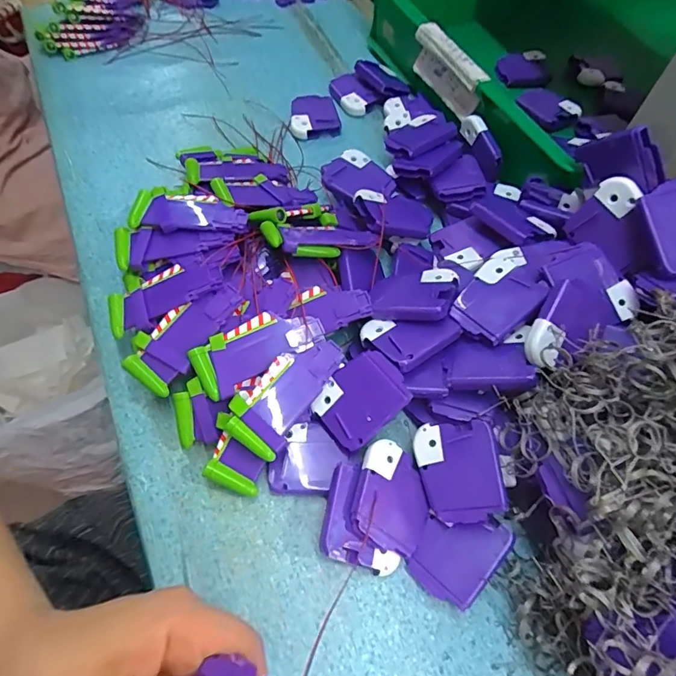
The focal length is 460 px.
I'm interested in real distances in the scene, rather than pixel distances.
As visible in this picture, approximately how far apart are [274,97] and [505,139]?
0.25m

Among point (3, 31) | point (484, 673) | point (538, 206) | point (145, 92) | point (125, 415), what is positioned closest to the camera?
point (484, 673)

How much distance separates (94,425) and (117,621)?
1.846 ft

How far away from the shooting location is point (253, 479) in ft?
1.01

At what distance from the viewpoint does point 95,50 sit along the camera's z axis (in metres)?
0.54

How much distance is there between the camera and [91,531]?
0.41 metres

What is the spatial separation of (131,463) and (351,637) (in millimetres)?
183

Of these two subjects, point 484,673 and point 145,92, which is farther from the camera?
point 145,92

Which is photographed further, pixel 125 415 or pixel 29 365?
pixel 29 365

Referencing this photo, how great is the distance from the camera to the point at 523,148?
442 mm

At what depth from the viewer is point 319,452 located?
31.8 centimetres

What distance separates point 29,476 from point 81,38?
2.019ft

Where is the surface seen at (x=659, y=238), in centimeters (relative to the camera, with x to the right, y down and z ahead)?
(21.0, -6.5, 30.3)

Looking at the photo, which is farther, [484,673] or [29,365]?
[29,365]

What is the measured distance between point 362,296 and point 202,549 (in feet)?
0.66

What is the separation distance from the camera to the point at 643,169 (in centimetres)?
31.0

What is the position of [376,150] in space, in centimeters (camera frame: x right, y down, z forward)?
(4.0, -19.4, 48.2)

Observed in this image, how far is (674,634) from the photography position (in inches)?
8.77

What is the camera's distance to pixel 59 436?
26.57 inches

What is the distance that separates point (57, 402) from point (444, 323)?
60.8cm

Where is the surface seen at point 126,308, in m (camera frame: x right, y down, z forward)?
(-0.154, -0.022, 0.337)

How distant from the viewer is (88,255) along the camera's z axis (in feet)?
1.33

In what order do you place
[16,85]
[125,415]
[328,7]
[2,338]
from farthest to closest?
[2,338], [16,85], [328,7], [125,415]
